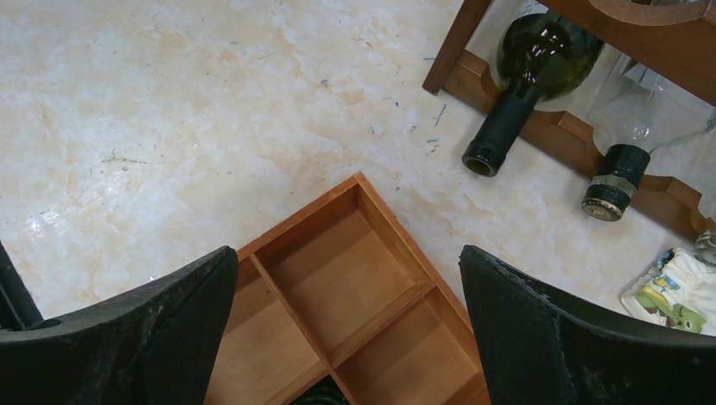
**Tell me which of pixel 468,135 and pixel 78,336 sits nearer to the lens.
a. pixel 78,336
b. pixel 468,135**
a

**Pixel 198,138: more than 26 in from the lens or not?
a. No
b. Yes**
a

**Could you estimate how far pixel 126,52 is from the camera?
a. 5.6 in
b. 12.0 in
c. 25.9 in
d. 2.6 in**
b

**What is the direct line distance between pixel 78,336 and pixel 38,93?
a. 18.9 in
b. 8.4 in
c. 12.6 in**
c

